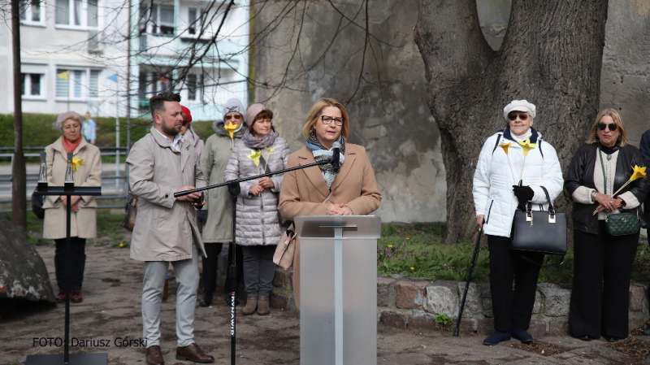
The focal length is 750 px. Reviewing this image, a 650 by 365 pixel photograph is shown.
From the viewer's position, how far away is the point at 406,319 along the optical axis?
20.8 feet

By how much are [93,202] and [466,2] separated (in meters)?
4.39

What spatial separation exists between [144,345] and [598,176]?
3819mm

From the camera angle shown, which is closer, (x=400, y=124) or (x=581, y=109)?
(x=581, y=109)

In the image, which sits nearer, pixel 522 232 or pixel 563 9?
pixel 522 232

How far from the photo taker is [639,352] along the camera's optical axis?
5672 mm

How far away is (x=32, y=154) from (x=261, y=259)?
33.4 feet

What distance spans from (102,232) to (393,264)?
736 cm

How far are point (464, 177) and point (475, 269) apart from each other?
4.47 ft

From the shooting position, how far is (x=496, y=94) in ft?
24.3

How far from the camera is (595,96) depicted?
23.4 ft

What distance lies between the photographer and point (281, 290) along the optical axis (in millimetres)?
7148

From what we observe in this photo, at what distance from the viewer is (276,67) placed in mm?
10453

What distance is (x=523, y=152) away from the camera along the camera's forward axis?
19.1 ft

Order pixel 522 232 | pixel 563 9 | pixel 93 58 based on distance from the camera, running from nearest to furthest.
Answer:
1. pixel 522 232
2. pixel 563 9
3. pixel 93 58

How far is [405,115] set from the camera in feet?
32.7

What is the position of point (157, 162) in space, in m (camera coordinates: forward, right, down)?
(5.42, -1.21, -0.14)

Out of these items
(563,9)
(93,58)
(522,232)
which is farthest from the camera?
(93,58)

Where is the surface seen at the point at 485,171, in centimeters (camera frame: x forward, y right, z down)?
(601, 128, -8)

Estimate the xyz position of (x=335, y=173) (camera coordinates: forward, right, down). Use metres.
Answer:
(4.95, 0.07, -0.06)

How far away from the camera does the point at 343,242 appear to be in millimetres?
4160

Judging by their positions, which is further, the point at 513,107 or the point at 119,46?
the point at 119,46

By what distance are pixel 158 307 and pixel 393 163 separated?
17.2 feet
